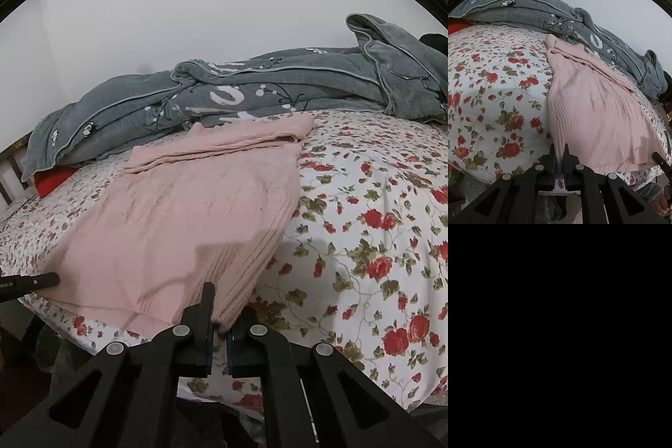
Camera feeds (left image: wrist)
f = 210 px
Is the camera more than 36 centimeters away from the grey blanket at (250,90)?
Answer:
yes
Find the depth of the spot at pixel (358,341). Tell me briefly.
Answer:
The z-distance from the camera to the spot at pixel (358,341) is 10.8 centimeters.
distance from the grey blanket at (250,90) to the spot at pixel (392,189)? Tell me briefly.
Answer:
distance from the grey blanket at (250,90) to the spot at pixel (392,189) is roughly 49.4 centimeters
